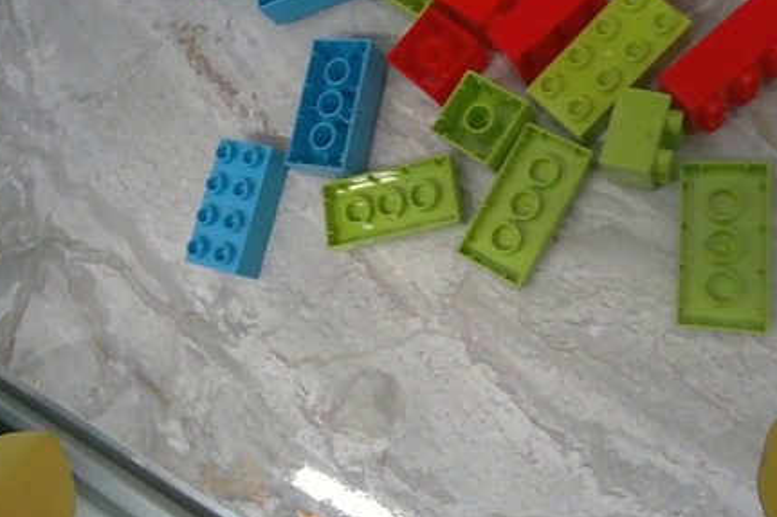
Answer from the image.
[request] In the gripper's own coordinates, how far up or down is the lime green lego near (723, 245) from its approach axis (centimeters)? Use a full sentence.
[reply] For the arm to point straight at the lime green lego near (723, 245), its up/down shift in the gripper frame is 5.9 cm down.
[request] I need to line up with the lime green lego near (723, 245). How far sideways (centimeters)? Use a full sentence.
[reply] The TCP must translate sideways to align with the lime green lego near (723, 245), by 11.9 cm right.
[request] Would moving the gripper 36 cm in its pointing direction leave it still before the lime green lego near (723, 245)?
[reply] No.
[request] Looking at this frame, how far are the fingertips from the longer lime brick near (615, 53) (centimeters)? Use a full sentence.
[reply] Right now, the longer lime brick near (615, 53) is 23.0 cm from the gripper tips.
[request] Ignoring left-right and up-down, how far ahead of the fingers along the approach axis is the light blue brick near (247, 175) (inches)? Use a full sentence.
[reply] Depth-wise, along the approach, the light blue brick near (247, 175) lies in front of the fingers by 9.5 in.
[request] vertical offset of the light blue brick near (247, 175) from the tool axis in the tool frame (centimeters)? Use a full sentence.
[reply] For the arm to point straight at the light blue brick near (247, 175), its up/down shift in the end effector's frame is 6.5 cm down.
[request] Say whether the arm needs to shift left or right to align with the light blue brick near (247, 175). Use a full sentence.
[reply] The side of the gripper that the light blue brick near (247, 175) is on is the left.
